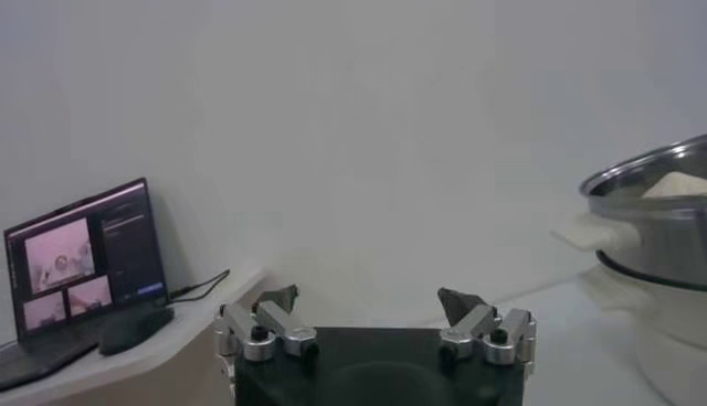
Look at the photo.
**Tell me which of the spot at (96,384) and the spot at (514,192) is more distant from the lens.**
spot at (514,192)

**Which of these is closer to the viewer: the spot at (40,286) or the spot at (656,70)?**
spot at (656,70)

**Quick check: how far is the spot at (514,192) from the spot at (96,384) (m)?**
0.679

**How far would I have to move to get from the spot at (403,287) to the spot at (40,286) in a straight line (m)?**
0.787

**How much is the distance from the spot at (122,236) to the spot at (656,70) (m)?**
1.046

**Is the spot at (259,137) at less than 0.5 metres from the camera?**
No

